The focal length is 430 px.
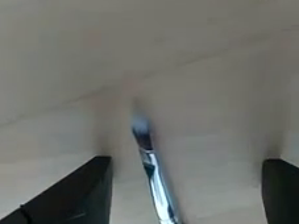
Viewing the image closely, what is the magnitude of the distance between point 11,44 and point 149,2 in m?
0.028

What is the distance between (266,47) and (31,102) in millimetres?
48

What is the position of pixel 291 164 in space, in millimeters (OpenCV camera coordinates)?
(33, 12, 100)

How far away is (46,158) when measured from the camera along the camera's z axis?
96 millimetres

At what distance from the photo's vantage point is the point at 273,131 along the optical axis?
0.300ft

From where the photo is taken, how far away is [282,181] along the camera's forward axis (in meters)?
0.092

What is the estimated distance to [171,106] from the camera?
8.7 centimetres

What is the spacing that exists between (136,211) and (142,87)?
0.035m

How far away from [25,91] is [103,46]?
1.9cm

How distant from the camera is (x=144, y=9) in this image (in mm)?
76

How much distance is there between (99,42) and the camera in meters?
0.080

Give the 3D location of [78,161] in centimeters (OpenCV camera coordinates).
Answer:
(-1.6, 1.1, 9.6)

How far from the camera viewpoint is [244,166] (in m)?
0.096

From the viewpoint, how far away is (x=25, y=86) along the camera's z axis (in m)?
0.086
